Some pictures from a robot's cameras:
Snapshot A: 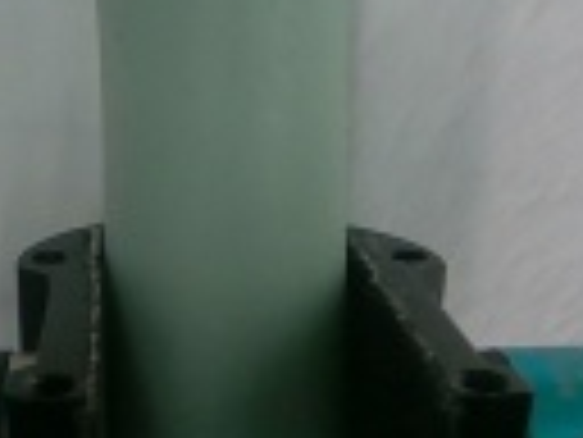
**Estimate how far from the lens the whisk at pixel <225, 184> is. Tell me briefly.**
Roughly 74 mm from the viewpoint.

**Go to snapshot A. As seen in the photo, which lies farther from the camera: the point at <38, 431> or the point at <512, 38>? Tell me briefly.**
Farther: the point at <512, 38>

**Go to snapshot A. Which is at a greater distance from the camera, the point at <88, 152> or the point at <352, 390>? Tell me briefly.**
The point at <88, 152>, it's more distant.

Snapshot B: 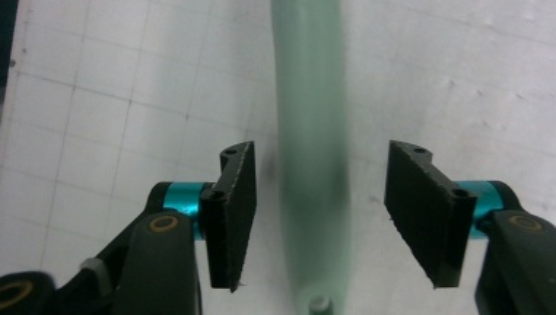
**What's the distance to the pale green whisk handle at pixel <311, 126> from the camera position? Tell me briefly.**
The depth is 103 mm.

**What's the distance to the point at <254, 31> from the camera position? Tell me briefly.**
Looks like 121 mm.

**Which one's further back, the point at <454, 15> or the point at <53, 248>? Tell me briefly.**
It would be the point at <53, 248>.

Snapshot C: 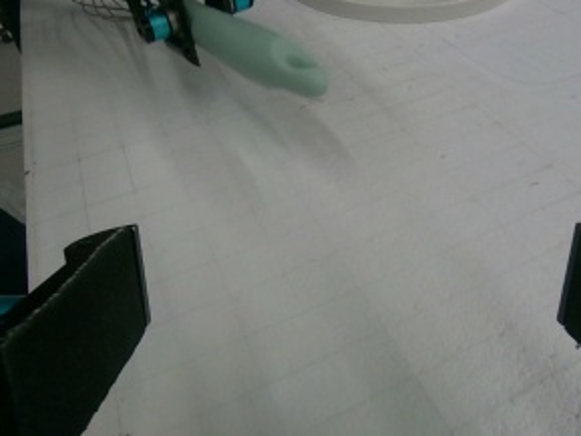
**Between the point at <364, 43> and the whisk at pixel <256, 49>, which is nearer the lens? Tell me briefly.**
Looks like the whisk at pixel <256, 49>.

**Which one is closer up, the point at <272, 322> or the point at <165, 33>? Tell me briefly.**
Looks like the point at <272, 322>.

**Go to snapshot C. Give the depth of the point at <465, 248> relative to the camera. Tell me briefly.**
I'd say 182 mm.

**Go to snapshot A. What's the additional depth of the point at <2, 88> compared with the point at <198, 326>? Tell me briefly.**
32 mm, approximately.

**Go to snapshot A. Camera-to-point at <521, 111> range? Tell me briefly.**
Looks like 115 mm.

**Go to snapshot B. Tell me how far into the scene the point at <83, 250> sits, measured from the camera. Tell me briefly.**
Roughly 134 mm from the viewpoint.

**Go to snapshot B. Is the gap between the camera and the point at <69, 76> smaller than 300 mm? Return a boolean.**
true

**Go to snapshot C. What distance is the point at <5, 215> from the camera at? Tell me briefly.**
341 mm or so.

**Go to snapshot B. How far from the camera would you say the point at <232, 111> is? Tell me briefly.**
Estimated at 124 mm.

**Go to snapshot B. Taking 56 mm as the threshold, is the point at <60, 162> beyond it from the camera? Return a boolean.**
true

